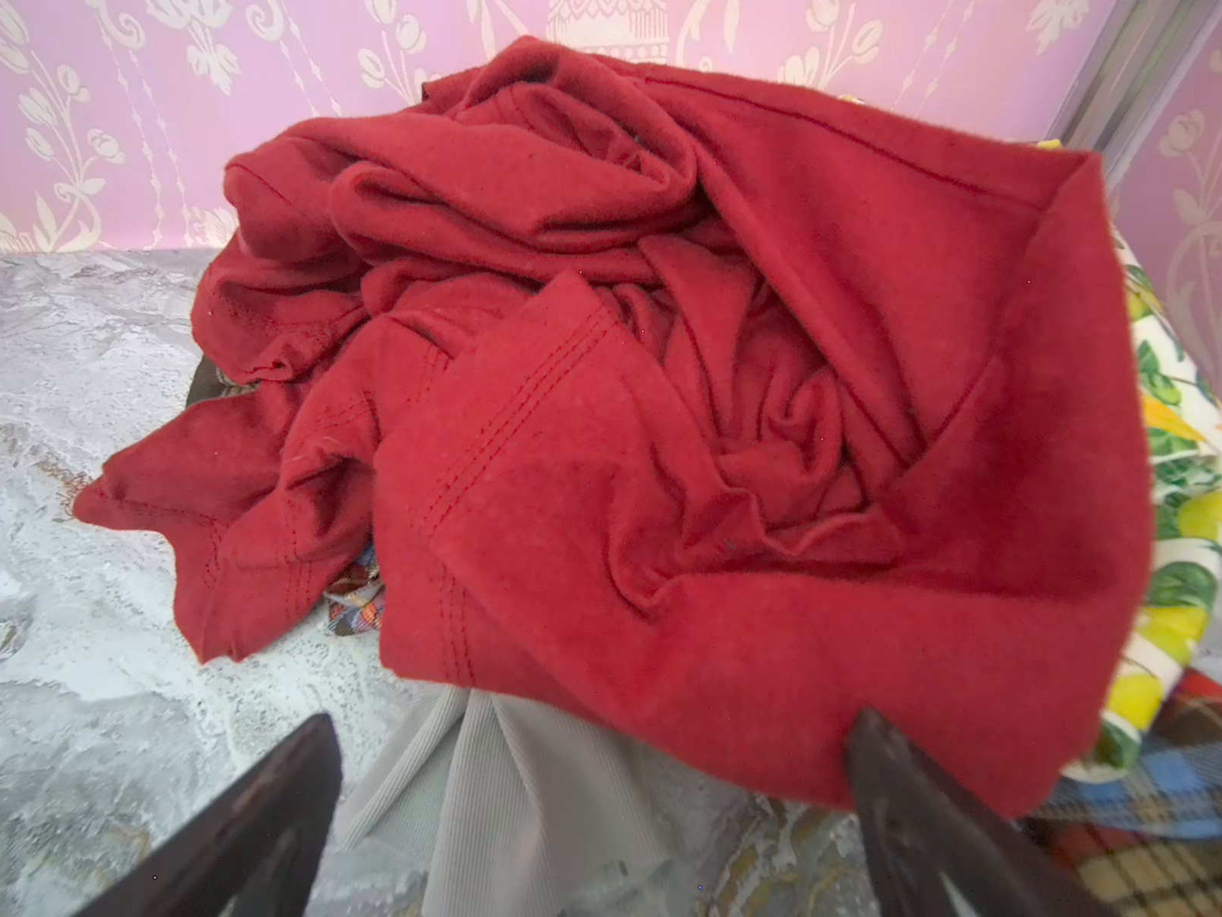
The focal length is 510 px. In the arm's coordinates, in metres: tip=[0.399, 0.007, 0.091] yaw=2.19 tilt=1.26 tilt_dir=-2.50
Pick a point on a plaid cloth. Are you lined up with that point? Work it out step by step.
Plaid cloth: at (1197, 772)
Spot straight below the gripper: (593, 817)
Error right in the picture ≈ 0.131 m
Error up in the picture ≈ -0.001 m
Picture right, in the arm's axes = (cos(yaw), sin(yaw)) = (cos(2.19), sin(2.19)) = (-0.580, 0.814)
Picture up, in the arm's axes = (-sin(yaw), cos(yaw)) = (-0.814, -0.580)
Move = error right * picture right + error up * picture up = 0.131 * (-0.580, 0.814) + (-0.001) * (-0.814, -0.580) = (-0.075, 0.107) m
Goal = tip + move = (0.399, 0.007) + (-0.075, 0.107) = (0.324, 0.114) m
Length of the move = sqrt((-0.075)^2 + 0.107^2) = 0.131 m
Lined up (within 0.02 m)? 0.131 >= 0.02, so no
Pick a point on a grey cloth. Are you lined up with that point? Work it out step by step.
Grey cloth: at (500, 794)
Spot straight below the gripper: (593, 817)
Error right in the picture ≈ -0.025 m
Error up in the picture ≈ 0.006 m
Picture right, in the arm's axes = (cos(yaw), sin(yaw)) = (cos(2.19), sin(2.19)) = (-0.580, 0.814)
Picture up, in the arm's axes = (-sin(yaw), cos(yaw)) = (-0.814, -0.580)
Move = error right * picture right + error up * picture up = -0.025 * (-0.580, 0.814) + 0.006 * (-0.814, -0.580) = (0.010, -0.024) m
Goal = tip + move = (0.399, 0.007) + (0.010, -0.024) = (0.409, -0.017) m
Length of the move = sqrt(0.010^2 + (-0.024)^2) = 0.026 m
Lined up (within 0.02 m)? 0.026 >= 0.02, so no
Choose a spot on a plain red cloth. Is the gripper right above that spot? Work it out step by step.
Plain red cloth: at (688, 345)
Spot straight below the gripper: (593, 817)
Error right in the picture ≈ 0.034 m
Error up in the picture ≈ 0.101 m
Picture right, in the arm's axes = (cos(yaw), sin(yaw)) = (cos(2.19), sin(2.19)) = (-0.580, 0.814)
Picture up, in the arm's axes = (-sin(yaw), cos(yaw)) = (-0.814, -0.580)
Move = error right * picture right + error up * picture up = 0.034 * (-0.580, 0.814) + 0.101 * (-0.814, -0.580) = (-0.102, -0.031) m
Goal = tip + move = (0.399, 0.007) + (-0.102, -0.031) = (0.297, -0.024) m
Length of the move = sqrt((-0.102)^2 + (-0.031)^2) = 0.107 m
Lined up (within 0.02 m)? 0.107 >= 0.02, so no
